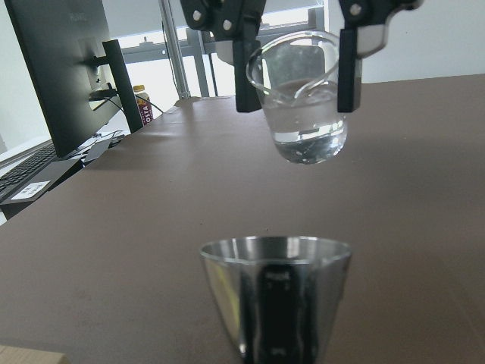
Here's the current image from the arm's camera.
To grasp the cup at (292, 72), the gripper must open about 1.6 in.
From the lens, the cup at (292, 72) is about 7.0 in away.
